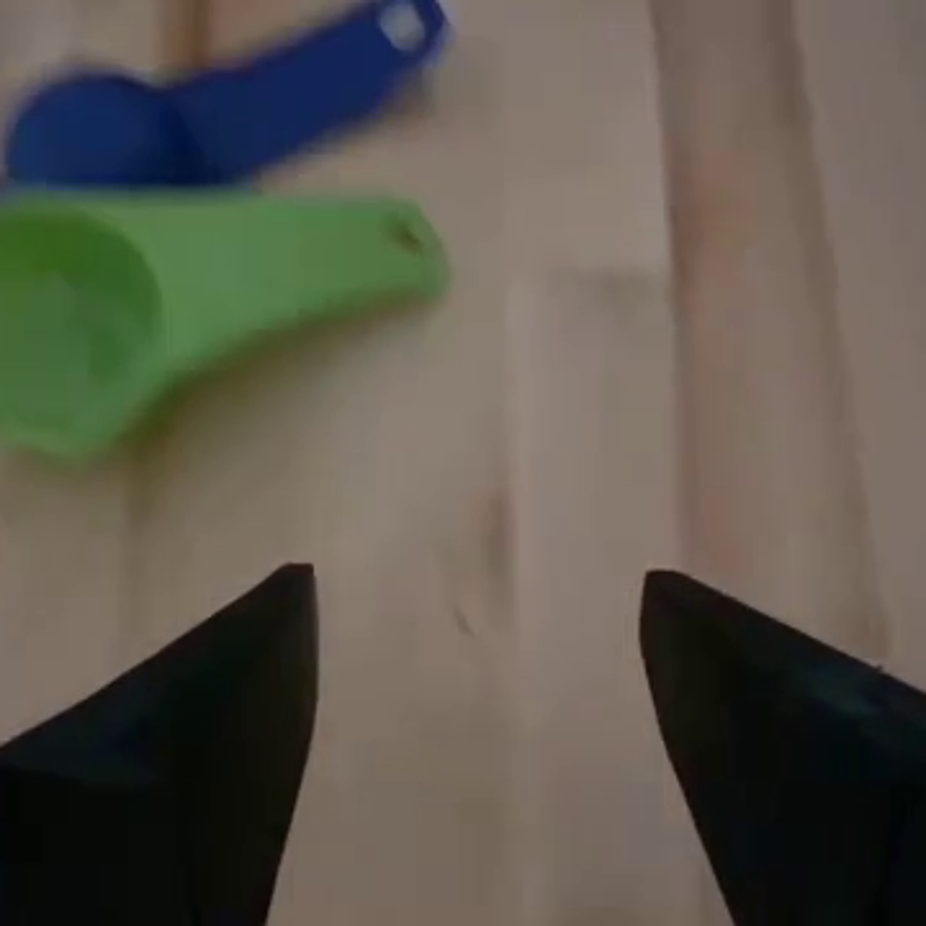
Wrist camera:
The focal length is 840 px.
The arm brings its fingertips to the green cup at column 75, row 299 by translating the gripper 8.8 centimeters to the left, 2.8 centimeters up and 9.0 centimeters forward.
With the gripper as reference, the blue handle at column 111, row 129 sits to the left.
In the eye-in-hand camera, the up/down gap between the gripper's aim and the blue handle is 6.5 centimeters up.
